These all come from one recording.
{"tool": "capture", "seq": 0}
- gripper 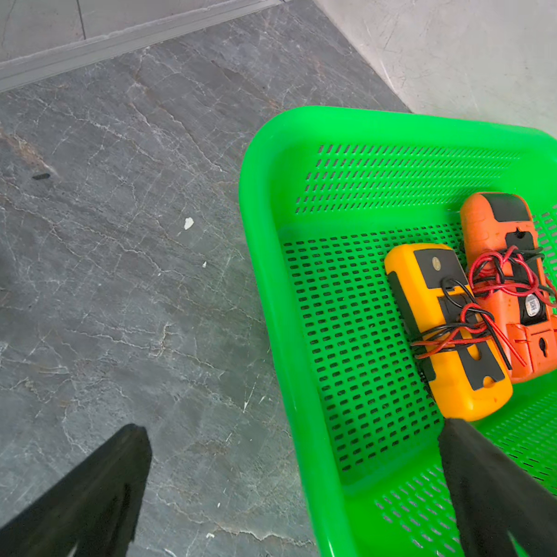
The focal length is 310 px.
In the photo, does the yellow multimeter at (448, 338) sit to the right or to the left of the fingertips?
Right.

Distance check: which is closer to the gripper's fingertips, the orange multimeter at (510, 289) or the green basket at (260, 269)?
The green basket.

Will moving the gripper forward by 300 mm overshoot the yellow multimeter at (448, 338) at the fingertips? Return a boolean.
True

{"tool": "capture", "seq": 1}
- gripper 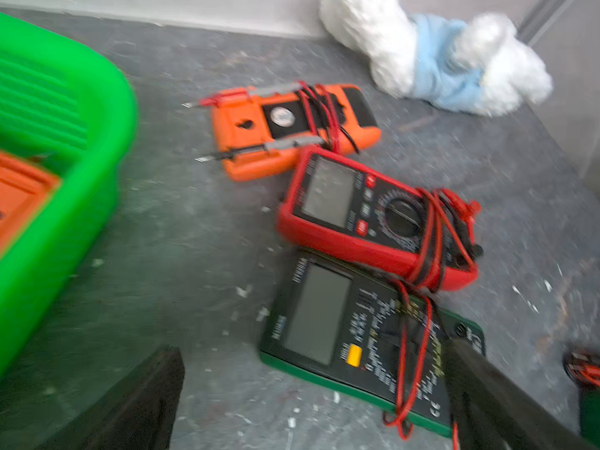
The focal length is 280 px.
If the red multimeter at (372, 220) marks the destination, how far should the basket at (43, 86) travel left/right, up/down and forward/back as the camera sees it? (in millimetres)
Right: 236 mm, down: 89 mm, forward: 34 mm.

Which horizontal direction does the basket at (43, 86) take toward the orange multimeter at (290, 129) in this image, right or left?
Right.

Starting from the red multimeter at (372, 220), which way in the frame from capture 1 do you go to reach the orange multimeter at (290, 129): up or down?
Up.

